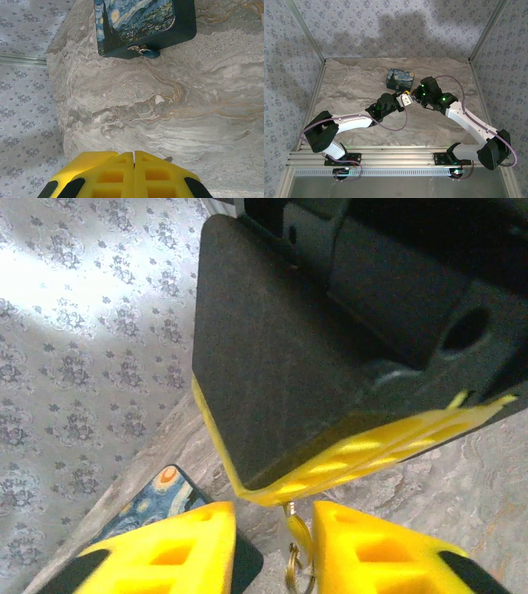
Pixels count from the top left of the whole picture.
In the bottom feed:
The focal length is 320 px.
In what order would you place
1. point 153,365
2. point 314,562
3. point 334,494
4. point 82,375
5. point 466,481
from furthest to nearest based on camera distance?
point 153,365, point 82,375, point 334,494, point 466,481, point 314,562

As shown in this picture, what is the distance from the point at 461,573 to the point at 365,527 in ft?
0.066

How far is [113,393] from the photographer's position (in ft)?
1.742

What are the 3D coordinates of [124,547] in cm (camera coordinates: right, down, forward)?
(-2.8, 3.1, 6.6)

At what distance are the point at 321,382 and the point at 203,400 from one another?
4.0cm

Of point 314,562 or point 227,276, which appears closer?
point 227,276

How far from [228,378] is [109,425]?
52.9cm

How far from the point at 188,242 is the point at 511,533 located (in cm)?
63.5

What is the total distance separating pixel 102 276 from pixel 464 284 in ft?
1.909

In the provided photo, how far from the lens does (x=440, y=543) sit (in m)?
0.066

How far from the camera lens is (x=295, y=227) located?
0.050m

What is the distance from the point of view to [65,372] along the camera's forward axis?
0.480 m

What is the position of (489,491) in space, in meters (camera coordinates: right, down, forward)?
(0.178, 0.074, 0.251)

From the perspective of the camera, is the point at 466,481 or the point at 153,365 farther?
the point at 153,365

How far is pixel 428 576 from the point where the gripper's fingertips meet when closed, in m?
0.046

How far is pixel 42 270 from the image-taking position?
0.456 m

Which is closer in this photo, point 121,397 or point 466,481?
point 466,481

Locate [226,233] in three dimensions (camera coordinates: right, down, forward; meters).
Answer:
(-0.007, -0.031, 0.062)

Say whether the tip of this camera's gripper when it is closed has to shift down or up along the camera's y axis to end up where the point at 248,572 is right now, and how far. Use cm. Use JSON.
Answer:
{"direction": "down", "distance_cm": 12.1}

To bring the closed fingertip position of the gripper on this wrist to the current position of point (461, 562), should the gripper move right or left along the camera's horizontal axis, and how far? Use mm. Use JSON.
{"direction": "right", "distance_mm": 35}

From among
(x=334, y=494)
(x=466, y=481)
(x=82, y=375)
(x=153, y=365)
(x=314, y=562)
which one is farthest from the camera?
(x=153, y=365)

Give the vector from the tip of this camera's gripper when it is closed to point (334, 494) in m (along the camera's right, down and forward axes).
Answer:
(0.069, 0.061, 0.223)

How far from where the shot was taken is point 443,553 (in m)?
0.063

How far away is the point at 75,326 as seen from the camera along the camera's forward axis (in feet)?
1.601

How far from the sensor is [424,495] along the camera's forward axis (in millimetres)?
273

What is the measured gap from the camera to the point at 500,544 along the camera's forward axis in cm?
22.4

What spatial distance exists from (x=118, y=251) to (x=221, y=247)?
56.1 cm
